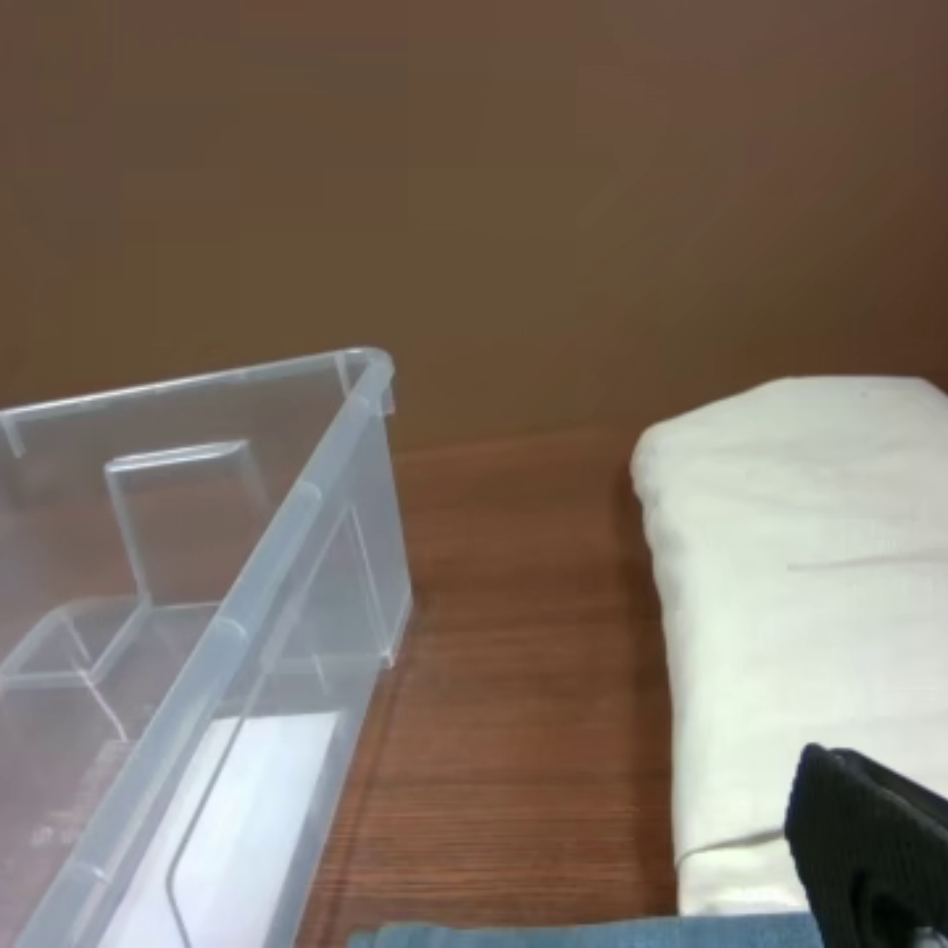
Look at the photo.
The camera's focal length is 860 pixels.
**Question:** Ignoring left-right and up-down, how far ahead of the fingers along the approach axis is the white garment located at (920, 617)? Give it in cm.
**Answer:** 18.7

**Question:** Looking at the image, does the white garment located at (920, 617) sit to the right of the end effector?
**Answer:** yes

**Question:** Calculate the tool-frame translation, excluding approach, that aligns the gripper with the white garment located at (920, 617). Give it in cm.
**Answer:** 18.7 to the right, 10.4 down

